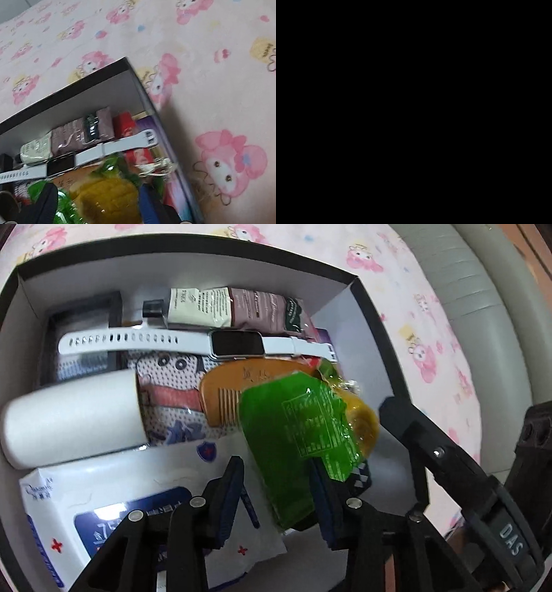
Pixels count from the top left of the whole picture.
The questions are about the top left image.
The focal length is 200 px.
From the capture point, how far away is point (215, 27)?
0.272 meters

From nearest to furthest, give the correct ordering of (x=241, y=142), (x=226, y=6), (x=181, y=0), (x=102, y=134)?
(x=241, y=142), (x=102, y=134), (x=226, y=6), (x=181, y=0)

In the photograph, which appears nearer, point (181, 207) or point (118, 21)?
point (181, 207)

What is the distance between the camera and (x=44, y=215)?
0.082 m

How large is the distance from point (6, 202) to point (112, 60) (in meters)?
0.293

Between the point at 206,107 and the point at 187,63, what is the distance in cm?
7.9

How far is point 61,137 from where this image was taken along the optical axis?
22.1 cm

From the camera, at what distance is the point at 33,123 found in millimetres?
220

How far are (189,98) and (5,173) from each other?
0.257m

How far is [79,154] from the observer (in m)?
0.215

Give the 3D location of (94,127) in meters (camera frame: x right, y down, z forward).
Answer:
(-0.048, 0.017, 0.218)

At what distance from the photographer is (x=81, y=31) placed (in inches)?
18.58

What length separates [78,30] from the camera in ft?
1.584

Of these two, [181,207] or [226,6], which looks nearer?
[181,207]

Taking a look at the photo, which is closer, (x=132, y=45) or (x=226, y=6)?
(x=226, y=6)

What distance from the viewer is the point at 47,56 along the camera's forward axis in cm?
46.0

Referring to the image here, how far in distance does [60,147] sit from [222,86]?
203 millimetres

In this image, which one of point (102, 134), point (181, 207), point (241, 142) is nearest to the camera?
point (181, 207)

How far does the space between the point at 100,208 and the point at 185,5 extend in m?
0.354

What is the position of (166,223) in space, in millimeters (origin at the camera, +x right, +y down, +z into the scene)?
(15, 48, 79)

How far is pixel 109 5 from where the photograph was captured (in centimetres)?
48.3

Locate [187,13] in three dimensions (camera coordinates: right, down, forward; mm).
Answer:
(94, -173, 321)

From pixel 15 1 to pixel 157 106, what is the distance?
1817 millimetres
